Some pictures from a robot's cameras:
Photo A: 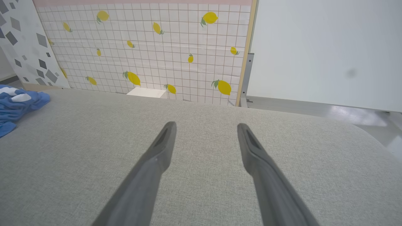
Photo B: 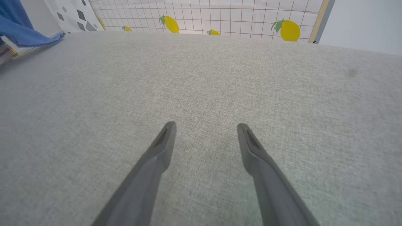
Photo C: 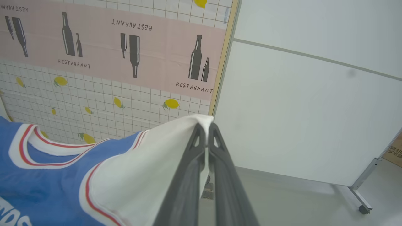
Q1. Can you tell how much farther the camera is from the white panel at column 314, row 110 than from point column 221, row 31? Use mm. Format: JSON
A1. {"answer_mm": 267}

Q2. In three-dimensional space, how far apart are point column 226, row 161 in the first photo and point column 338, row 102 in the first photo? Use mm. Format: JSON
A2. {"answer_mm": 1193}

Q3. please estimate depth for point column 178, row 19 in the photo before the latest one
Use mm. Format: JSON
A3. {"answer_mm": 805}

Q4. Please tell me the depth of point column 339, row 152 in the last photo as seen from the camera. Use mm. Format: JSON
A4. {"answer_mm": 992}

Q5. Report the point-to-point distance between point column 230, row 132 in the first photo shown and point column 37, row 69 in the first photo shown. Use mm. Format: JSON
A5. {"answer_mm": 1578}

